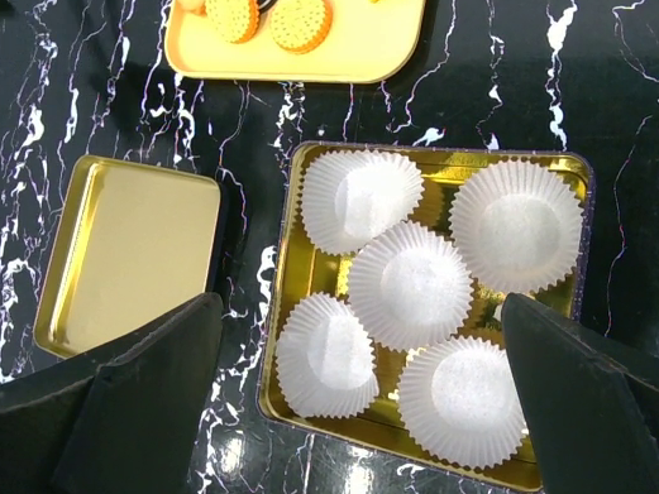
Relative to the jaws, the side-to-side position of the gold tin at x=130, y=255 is 196 millimetres left.
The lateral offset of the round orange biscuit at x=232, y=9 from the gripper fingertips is 98 millimetres left.
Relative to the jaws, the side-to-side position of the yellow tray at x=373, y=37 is 8 millimetres right.
